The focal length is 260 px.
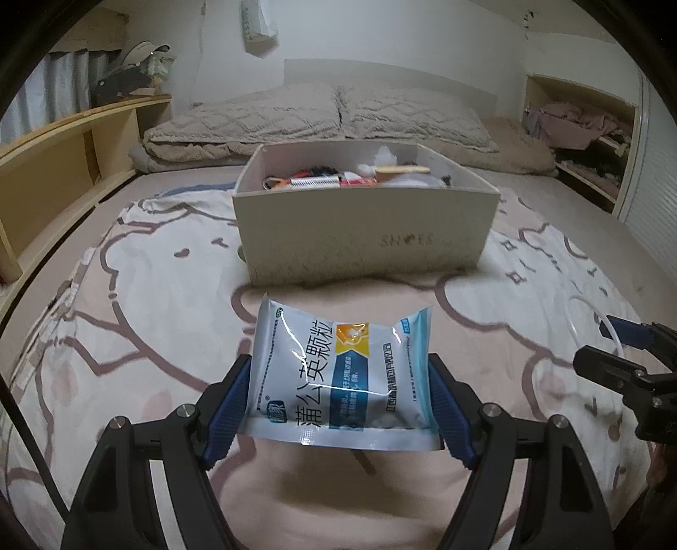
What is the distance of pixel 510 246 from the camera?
0.368 meters

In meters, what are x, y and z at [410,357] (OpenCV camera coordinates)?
(0.033, 0.029, 0.109)

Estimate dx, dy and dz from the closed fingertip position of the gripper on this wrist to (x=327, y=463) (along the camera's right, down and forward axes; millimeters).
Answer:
(-6, 80, 15)

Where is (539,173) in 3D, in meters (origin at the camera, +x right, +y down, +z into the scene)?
(0.998, -0.574, 0.892)

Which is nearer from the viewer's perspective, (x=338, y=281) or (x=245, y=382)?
(x=245, y=382)

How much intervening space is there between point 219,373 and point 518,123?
175.6 centimetres

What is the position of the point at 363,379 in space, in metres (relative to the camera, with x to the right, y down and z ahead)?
(0.012, 0.037, 0.105)

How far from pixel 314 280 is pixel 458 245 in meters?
0.183

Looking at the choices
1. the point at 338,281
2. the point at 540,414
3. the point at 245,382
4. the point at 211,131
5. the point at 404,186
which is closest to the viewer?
the point at 245,382

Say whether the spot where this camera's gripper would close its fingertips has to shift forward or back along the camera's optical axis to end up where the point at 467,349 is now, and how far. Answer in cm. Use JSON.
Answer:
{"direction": "forward", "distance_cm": 8.9}

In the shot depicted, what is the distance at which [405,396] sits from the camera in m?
0.098

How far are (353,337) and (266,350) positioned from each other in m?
0.041

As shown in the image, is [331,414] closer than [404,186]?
Yes

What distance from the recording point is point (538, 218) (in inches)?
18.09

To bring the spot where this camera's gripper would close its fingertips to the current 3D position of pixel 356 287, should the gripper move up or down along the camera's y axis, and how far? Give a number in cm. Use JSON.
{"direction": "up", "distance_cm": 3.8}

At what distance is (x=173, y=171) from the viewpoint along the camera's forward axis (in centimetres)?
69.2

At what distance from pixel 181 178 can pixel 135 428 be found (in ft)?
2.629

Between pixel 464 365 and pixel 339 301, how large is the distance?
141 mm

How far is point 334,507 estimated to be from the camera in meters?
0.120

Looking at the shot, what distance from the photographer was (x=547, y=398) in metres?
0.167

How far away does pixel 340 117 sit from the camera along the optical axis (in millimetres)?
797

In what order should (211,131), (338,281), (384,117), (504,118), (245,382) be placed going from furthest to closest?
(504,118), (384,117), (211,131), (338,281), (245,382)

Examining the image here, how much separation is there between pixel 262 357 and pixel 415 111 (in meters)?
1.053

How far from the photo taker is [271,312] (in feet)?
0.401

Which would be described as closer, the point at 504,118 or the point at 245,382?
the point at 245,382

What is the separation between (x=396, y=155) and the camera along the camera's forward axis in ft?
1.464

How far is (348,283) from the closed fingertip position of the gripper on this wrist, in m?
0.171
